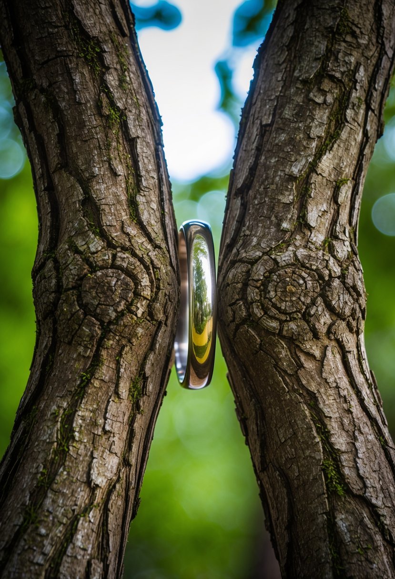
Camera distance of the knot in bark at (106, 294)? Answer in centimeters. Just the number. 5.5
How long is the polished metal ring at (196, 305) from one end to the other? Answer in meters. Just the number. 0.022
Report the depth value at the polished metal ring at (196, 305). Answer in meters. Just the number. 0.060
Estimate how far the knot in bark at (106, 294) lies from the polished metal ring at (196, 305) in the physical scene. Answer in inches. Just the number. 0.5
